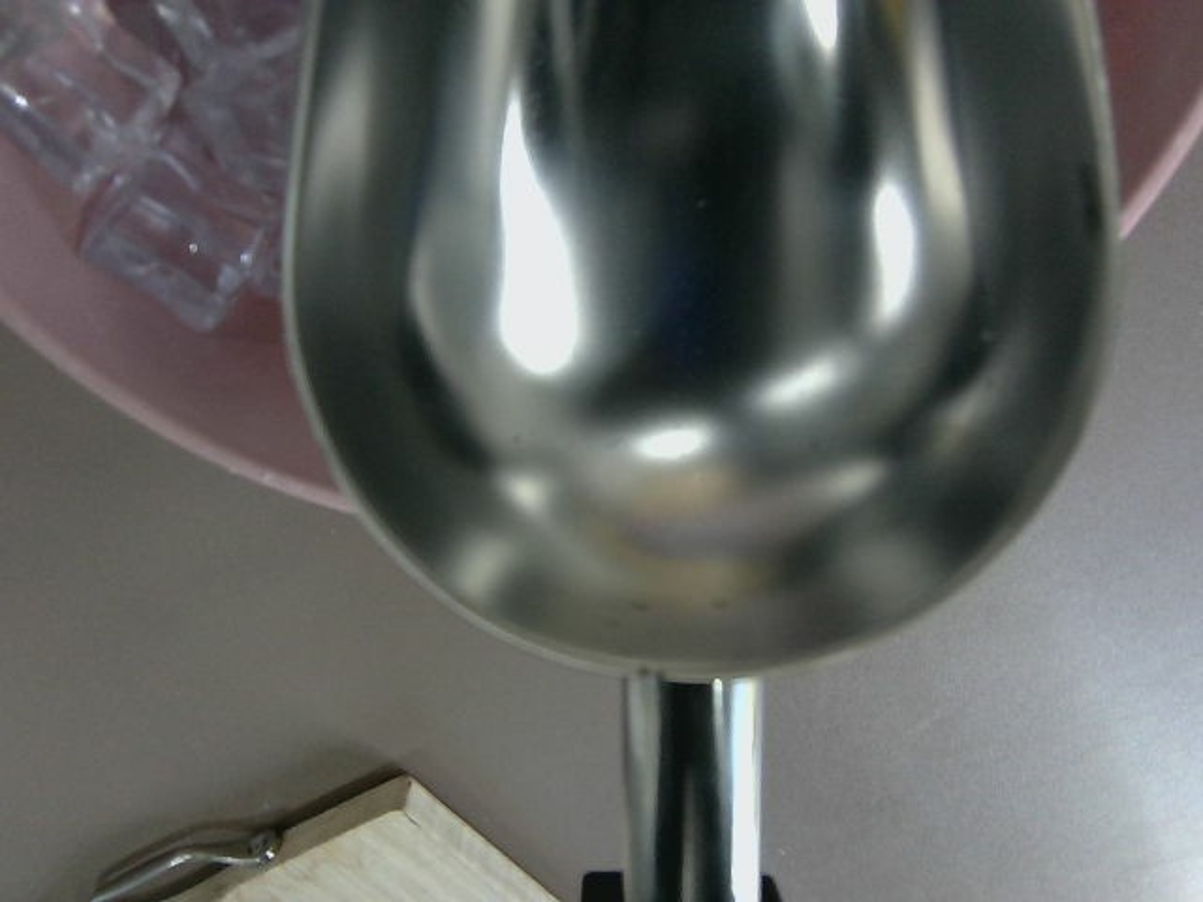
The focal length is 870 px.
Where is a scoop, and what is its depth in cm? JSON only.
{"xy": [696, 339], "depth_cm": 11.1}
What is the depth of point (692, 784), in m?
0.10
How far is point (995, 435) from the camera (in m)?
0.12
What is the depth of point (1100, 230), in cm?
11.3
